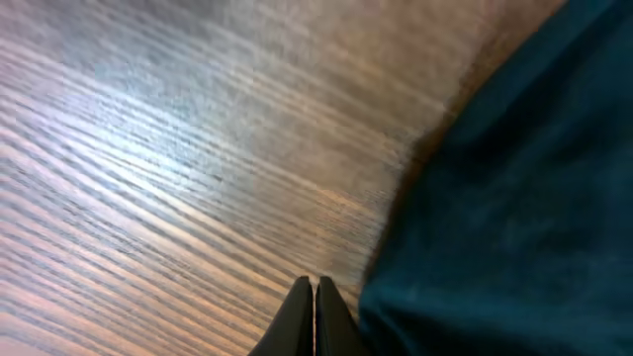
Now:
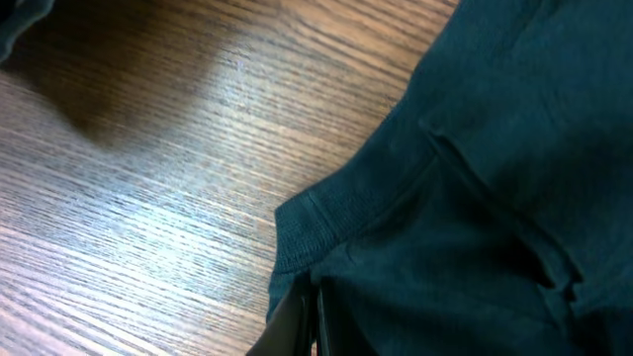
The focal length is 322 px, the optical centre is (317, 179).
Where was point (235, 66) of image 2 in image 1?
out of view
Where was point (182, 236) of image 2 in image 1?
[288, 96]
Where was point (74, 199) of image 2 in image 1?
[138, 20]
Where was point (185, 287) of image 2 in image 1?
[278, 163]
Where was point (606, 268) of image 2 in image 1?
out of view
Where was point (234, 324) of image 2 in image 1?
[331, 214]
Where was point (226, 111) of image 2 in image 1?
out of view
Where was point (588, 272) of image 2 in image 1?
out of view
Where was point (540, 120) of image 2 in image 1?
out of view
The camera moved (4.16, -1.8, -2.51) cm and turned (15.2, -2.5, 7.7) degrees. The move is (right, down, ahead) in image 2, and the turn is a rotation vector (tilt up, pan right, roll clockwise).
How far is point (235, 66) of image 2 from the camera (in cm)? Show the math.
Match in image 1: out of view, so can't triangulate
Depth by eye ≈ 9.8 cm
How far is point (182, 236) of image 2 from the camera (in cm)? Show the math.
Match in image 1: (288, 96)
Lens distortion: small
Without the rotation = (288, 96) rotated by (-15.2, 2.5, -7.7) degrees = (298, 187)
Disparity in x = 298 − 182 = 116 px
Pixels from centre = 298 − 317 = -19 px
Depth = (focal length × move right − pixels from centre × move ahead) / disparity = (322 × 4.16 − (-19) × (-2.51)) / 116 = (1339.52 − 47.69) / 116 = 1291.83 / 116 = 11.1 cm
